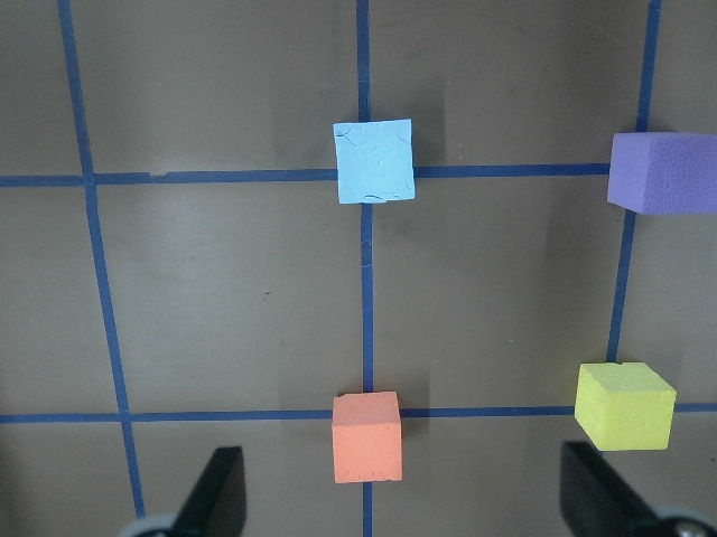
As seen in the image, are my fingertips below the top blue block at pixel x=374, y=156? yes
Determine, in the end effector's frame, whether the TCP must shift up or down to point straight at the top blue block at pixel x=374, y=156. up
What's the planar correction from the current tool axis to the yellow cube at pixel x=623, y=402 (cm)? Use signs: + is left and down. (-21.5, 9.0)
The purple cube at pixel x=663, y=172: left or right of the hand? right
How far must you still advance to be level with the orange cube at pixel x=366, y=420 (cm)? 29.4
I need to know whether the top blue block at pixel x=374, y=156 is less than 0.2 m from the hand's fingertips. no
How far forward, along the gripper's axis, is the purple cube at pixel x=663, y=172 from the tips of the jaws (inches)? 9.7
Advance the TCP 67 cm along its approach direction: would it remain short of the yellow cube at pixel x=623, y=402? no
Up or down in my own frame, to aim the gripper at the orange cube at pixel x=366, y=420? down
